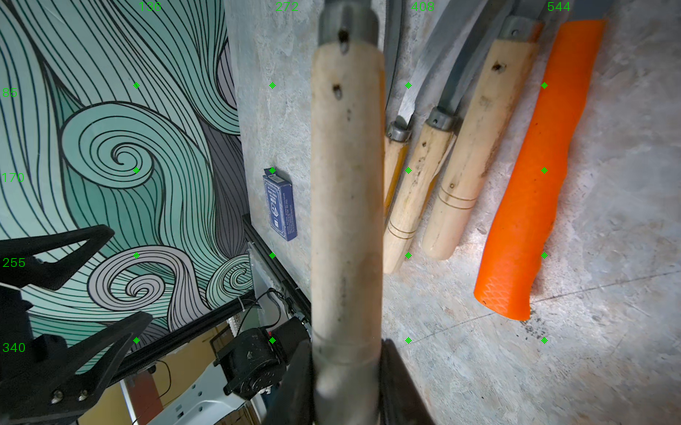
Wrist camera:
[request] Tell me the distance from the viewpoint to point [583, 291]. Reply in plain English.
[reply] The depth at point [583, 291] is 13.5 centimeters.
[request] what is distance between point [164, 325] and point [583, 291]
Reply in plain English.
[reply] Straight-line distance, point [164, 325] to point [583, 291]: 83.1 centimeters.
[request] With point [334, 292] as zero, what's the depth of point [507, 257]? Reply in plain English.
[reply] The offset in depth of point [507, 257] relative to point [334, 292] is 7.3 centimeters.
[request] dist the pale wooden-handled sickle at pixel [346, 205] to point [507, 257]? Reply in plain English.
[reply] The straight-line distance between the pale wooden-handled sickle at pixel [346, 205] and point [507, 257] is 12.4 centimeters.
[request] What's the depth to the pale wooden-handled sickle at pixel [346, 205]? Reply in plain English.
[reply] From the viewpoint of this photo, the pale wooden-handled sickle at pixel [346, 205] is 6.5 centimeters away.
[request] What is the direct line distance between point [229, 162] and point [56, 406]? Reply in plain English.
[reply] From point [229, 162] to point [56, 406] it is 44.5 centimeters.
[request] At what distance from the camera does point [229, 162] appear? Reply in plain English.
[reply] The depth at point [229, 162] is 55.1 centimeters.
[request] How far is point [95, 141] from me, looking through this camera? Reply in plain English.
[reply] In camera coordinates, point [95, 141] has a depth of 39.8 centimeters.
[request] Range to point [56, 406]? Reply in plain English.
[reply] The photo places point [56, 406] at a depth of 17.3 centimeters.
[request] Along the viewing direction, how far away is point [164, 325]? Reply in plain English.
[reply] The camera's distance to point [164, 325] comes out to 65.9 centimeters.
